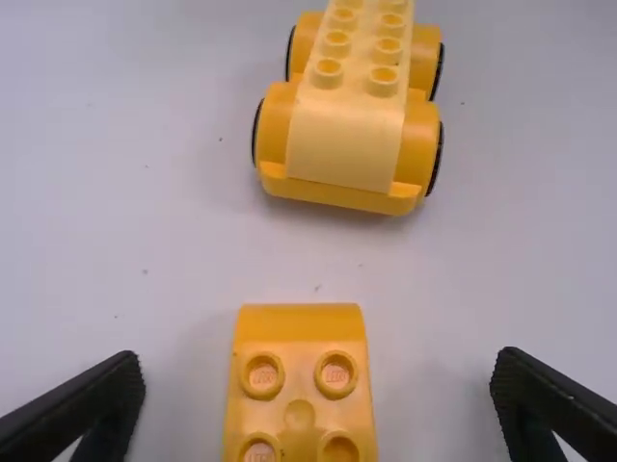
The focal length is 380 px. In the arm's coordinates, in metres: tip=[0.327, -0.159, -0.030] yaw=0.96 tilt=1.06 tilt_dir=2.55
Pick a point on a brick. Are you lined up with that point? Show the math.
Brick: at (298, 384)
Spot straight below the gripper: (318, 370)
Offset right in the picture ≈ -0.005 m
Offset up in the picture ≈ -0.006 m
Picture right, in the arm's axes = (cos(yaw), sin(yaw)) = (cos(0.96), sin(0.96)) = (0.574, 0.819)
Picture up, in the arm's axes = (-sin(yaw), cos(yaw)) = (-0.819, 0.574)
Move = offset right * picture right + offset up * picture up = -0.005 * (0.574, 0.819) + (-0.006) * (-0.819, 0.574) = (0.002, -0.008) m
Target = tip + move = (0.327, -0.159) + (0.002, -0.008) = (0.329, -0.167) m
Length of the move = sqrt(0.002^2 + (-0.008)^2) = 0.008 m
Lined up (within 0.02 m)? 0.008 < 0.02, so yes
